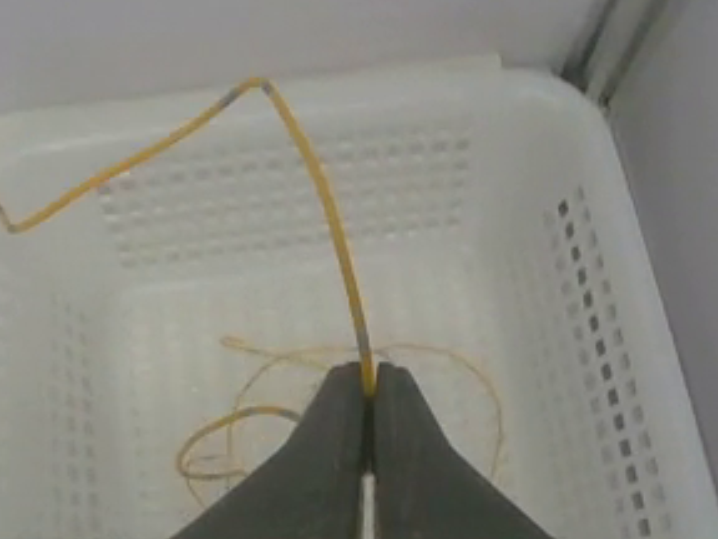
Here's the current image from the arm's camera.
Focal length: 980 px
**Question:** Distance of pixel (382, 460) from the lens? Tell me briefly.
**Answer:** The depth is 4.1 inches.

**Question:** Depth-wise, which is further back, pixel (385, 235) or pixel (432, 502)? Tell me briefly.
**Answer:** My answer is pixel (385, 235).

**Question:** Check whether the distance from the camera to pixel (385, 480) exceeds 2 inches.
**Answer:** yes

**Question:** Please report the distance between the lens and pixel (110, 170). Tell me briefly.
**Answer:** I'd estimate 16.4 inches.

